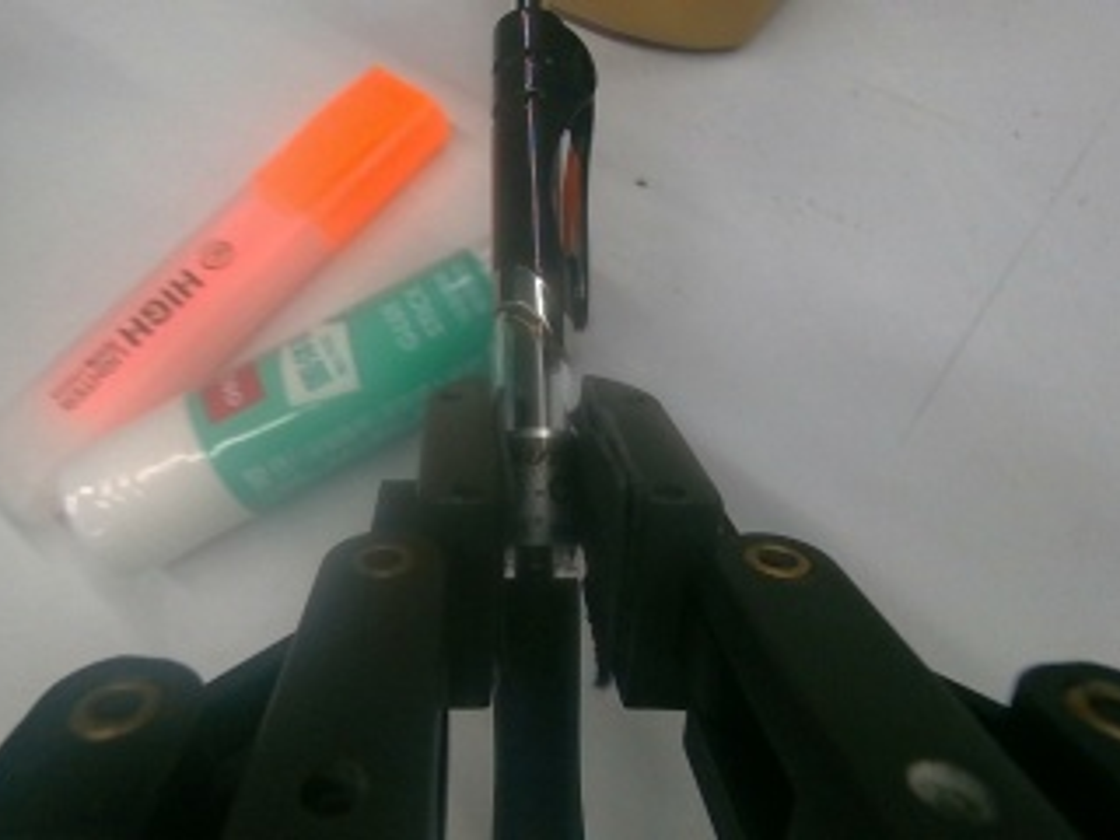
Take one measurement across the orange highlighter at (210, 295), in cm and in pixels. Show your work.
Physical size ~ 2.4 cm
Edges: (172, 255), (251, 339)
Apparent size = sqrt((251 - 172)**2 + (339 - 255)**2) = 115 px
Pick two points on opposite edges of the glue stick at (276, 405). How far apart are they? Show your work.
Physical size ~ 2.3 cm
Edges: (253, 363), (317, 479)
Apparent size = sqrt((317 - 253)**2 + (479 - 363)**2) = 132 px
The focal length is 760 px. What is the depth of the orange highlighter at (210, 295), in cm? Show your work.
Distance from the camera = focal length * physical size / apparent size = 760 * 2.4 / 115 = 15.9 cm
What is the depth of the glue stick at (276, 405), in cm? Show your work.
Distance from the camera = focal length * physical size / apparent size = 760 * 2.3 / 132 = 13.2 cm
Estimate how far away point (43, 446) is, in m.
0.144
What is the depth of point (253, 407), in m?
0.129
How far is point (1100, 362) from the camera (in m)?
0.137
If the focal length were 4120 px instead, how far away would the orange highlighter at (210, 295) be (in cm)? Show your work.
Distance from the camera = focal length * physical size / apparent size = 4120 * 2.4 / 115 = 86.0 cm
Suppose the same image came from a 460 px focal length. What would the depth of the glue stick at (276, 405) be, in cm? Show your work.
Distance from the camera = focal length * physical size / apparent size = 460 * 2.3 / 132 = 8.0 cm
